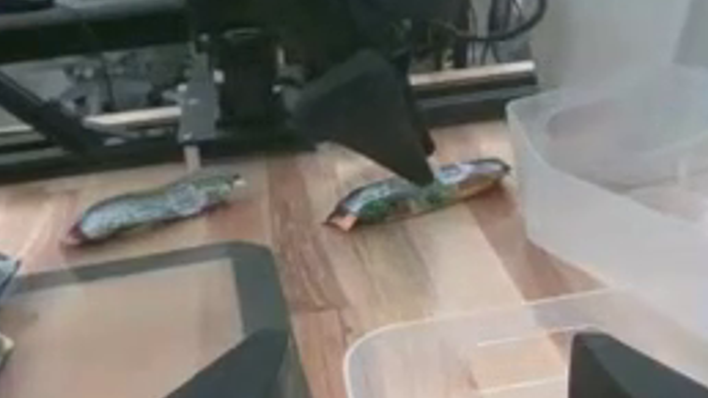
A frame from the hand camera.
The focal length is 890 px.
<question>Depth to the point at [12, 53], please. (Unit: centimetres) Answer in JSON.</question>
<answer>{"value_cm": 105.2}</answer>
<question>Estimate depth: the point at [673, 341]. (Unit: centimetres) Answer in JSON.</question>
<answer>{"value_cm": 42.7}</answer>
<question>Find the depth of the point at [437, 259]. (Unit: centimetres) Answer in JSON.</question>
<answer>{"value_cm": 53.6}</answer>
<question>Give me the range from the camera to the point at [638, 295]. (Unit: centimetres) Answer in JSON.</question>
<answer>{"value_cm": 46.4}</answer>
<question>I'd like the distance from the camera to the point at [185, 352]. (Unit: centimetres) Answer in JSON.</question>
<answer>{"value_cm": 46.1}</answer>
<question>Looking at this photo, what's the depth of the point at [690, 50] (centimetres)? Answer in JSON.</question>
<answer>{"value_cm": 58.1}</answer>
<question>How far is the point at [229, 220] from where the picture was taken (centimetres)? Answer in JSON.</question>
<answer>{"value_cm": 62.1}</answer>
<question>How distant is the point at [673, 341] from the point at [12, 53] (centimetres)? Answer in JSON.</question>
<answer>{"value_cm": 87.1}</answer>
